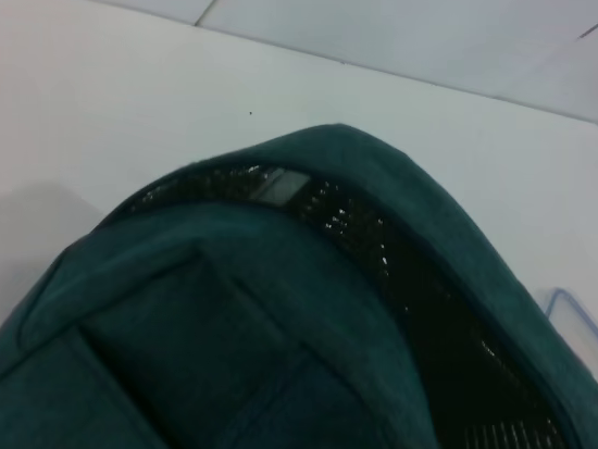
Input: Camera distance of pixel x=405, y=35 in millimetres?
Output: 550
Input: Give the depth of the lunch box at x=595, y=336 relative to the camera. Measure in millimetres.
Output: 635
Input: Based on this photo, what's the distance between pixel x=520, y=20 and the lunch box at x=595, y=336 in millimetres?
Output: 300
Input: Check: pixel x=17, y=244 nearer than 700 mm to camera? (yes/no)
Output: Yes
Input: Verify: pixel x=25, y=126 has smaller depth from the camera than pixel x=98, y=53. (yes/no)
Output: Yes
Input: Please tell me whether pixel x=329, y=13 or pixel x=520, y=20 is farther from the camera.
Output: pixel x=520, y=20
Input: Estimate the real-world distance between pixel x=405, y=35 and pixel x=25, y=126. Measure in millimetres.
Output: 327
